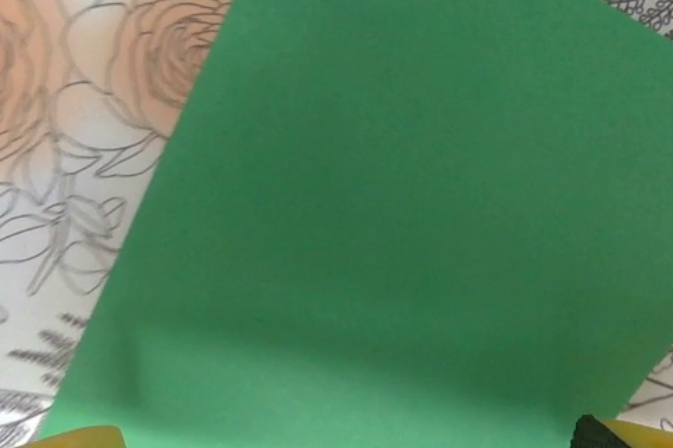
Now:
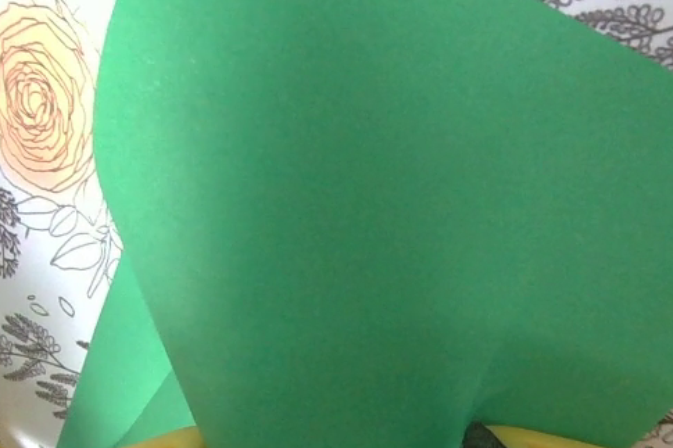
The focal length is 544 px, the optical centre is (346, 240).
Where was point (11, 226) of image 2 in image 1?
out of view
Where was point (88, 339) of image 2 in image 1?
[34, 346]
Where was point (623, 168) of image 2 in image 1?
[626, 107]
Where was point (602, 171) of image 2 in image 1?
[611, 110]
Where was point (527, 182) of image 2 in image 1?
[553, 122]
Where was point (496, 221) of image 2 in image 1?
[526, 158]
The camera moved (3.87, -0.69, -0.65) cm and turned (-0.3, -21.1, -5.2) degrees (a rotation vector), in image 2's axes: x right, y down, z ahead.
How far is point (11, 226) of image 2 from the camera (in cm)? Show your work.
Match in image 1: out of view, so can't triangulate
Depth ≈ 12.7 cm
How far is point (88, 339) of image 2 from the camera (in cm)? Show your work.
Match in image 1: (34, 346)
Lens distortion: small
With the camera's turn undone = (34, 346) rotated by (0.3, 21.1, 5.2) degrees = (256, 313)
Shift in x = 256 - 88 = 168 px
Pixels from centre = 256 - 346 = -90 px
Depth = (focal length * move right - pixels from centre * move ahead) / shift = (544 * 3.87 - (-90) * (-0.65)) / 168 = (2105.28 - 58.5) / 168 = 2046.78 / 168 = 12.2 cm
